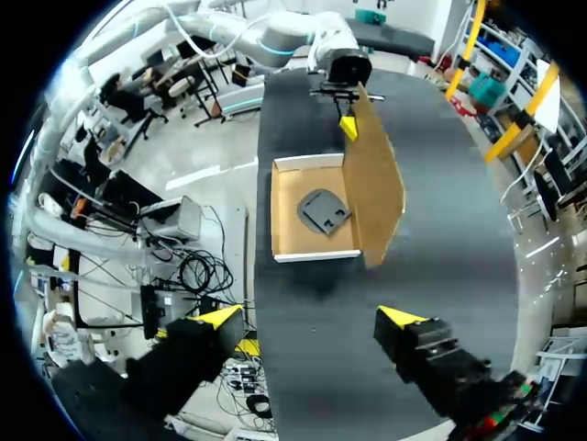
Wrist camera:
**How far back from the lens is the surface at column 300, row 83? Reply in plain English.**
Around 502 mm.

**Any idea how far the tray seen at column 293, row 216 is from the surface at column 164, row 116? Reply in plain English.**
That's roughly 2769 mm.

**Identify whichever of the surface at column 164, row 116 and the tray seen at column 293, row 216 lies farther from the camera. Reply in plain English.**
That would be the surface at column 164, row 116.

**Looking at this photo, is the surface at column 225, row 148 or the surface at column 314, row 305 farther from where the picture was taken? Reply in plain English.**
The surface at column 225, row 148 is further.

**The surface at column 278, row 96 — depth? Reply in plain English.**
About 484 mm from the camera.

